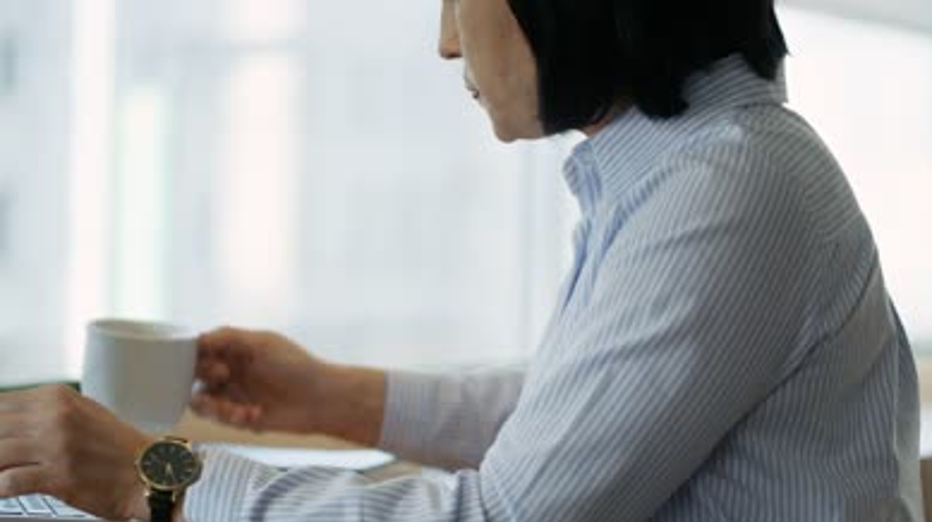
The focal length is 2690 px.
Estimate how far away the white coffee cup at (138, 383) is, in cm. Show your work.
Edge pixels: (81, 376), (194, 376)
True size ≈ 8.6 cm
Apparent size = 194 - 81 = 113 px
Depth = focal length × true size / apparent size = 2690 × 8.6 / 113 = 204.7 cm
